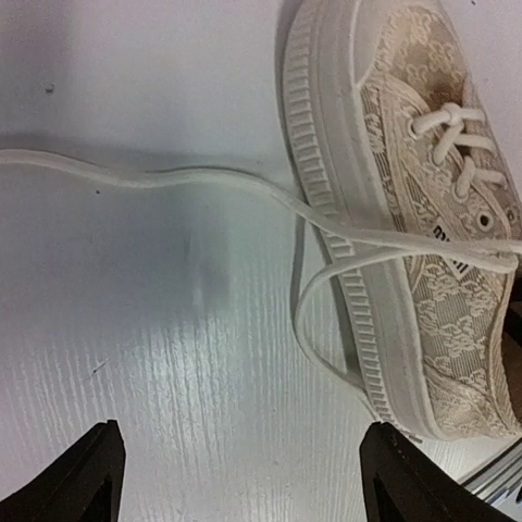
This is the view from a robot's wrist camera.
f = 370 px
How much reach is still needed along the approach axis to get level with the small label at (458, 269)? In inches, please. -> I'd say 2in.
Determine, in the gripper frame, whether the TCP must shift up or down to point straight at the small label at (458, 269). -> To aim directly at the small label at (458, 269), the end effector must shift, in its own frame, up.
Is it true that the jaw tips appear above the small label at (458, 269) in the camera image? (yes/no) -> No.
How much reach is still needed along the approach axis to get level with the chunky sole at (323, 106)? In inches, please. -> I'd say 3in.
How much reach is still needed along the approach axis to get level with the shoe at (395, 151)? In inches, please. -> I'd say 3in.
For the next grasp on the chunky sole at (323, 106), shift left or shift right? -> Right for the chunky sole at (323, 106).
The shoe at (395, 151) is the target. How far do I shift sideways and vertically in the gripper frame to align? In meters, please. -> Aligning the claw with the shoe at (395, 151) in the gripper frame takes 0.05m right and 0.07m up.
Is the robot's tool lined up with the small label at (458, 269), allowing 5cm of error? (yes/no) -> no
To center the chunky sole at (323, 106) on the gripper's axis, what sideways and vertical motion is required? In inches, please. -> It's 1in right and 3in up in the gripper's frame.
